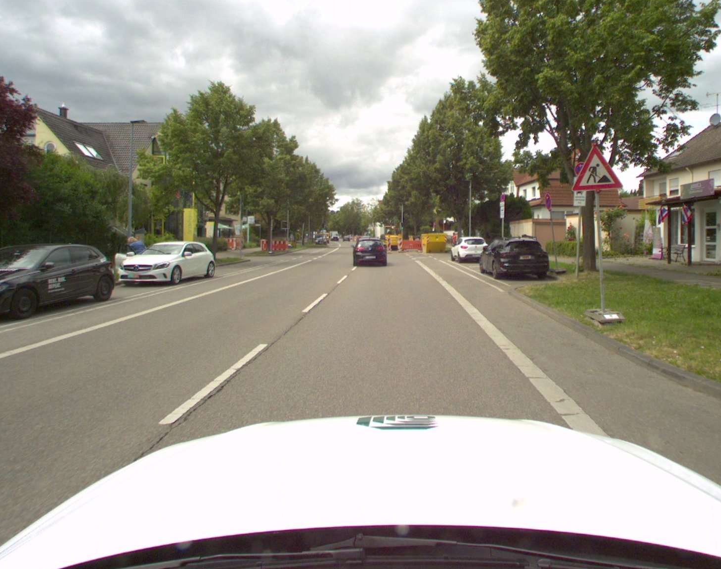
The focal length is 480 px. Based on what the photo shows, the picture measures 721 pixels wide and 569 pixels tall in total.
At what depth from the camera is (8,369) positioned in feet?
20.3

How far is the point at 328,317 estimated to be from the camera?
9307mm

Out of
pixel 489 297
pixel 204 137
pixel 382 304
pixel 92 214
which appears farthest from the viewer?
pixel 204 137

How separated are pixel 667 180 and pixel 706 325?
3637cm

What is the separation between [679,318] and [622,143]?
1240 cm

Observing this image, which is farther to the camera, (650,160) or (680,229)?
(680,229)

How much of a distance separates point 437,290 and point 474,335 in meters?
5.91

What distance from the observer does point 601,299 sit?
33.2 ft

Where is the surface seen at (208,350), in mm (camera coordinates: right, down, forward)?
(-2053, 868, 6873)

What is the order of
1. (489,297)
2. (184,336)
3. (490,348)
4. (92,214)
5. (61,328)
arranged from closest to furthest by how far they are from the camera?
(490,348)
(184,336)
(61,328)
(489,297)
(92,214)

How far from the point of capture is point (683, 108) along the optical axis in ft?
47.8

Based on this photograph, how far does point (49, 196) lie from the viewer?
19.6 m

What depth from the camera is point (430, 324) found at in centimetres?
834

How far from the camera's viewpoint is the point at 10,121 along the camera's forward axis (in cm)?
1643

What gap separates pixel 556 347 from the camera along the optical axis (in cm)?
652

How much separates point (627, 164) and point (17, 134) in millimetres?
22351

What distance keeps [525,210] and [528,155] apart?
23.7 metres

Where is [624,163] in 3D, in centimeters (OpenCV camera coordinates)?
(1015, -458, 1746)

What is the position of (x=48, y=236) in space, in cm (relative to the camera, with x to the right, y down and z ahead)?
(-1316, -208, 2121)

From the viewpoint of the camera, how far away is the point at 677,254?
20175 mm

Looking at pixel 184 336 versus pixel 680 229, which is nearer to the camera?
pixel 184 336

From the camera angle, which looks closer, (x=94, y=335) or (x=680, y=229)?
(x=94, y=335)

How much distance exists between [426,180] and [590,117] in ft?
83.3
